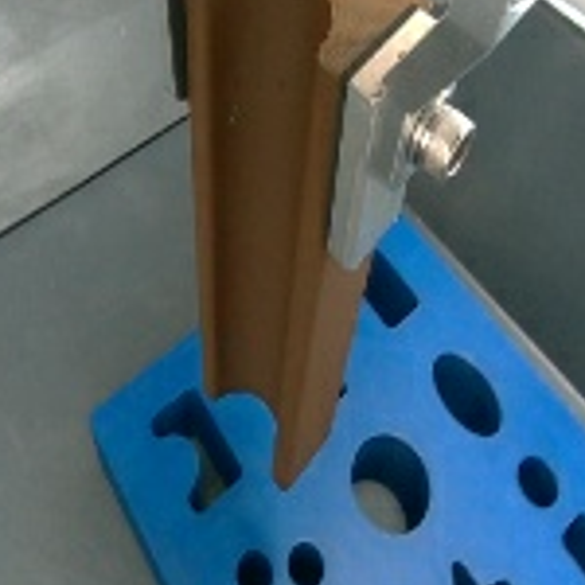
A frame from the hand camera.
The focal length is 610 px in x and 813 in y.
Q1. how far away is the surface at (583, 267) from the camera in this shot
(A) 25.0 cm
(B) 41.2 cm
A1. (B)

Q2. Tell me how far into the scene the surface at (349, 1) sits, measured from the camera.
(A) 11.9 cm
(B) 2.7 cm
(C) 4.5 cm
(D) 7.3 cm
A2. (A)

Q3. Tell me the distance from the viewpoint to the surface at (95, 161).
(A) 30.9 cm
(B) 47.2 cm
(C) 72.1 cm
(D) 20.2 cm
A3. (B)

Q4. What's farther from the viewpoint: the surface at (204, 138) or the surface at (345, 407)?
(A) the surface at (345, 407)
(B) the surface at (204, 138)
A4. (A)

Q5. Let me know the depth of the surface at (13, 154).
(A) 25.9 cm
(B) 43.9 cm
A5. (B)

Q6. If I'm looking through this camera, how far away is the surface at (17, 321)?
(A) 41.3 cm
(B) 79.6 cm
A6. (A)

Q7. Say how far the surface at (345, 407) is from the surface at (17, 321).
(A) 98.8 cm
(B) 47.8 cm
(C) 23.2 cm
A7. (C)

